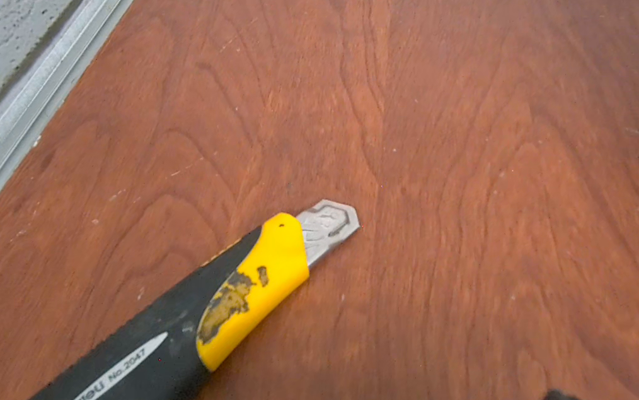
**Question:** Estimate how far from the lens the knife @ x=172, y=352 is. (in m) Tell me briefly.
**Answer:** Relative to the camera, the knife @ x=172, y=352 sits at a depth of 0.146 m.

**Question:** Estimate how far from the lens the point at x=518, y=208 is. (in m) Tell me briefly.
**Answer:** Relative to the camera, the point at x=518, y=208 sits at a depth of 0.179 m.

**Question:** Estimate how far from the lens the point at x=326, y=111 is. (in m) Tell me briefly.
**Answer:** Relative to the camera, the point at x=326, y=111 sits at a depth of 0.226 m.

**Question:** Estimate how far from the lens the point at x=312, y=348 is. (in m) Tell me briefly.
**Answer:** Relative to the camera, the point at x=312, y=348 sits at a depth of 0.160 m.

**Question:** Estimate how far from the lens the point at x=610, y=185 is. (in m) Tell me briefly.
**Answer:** Relative to the camera, the point at x=610, y=185 sits at a depth of 0.179 m.

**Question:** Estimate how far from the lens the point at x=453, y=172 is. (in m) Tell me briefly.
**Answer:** Relative to the camera, the point at x=453, y=172 sits at a depth of 0.194 m.

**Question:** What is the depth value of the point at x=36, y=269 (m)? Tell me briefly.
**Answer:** In this image, the depth of the point at x=36, y=269 is roughly 0.197 m.

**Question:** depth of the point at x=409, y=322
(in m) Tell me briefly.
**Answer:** The camera is separated from the point at x=409, y=322 by 0.160 m.

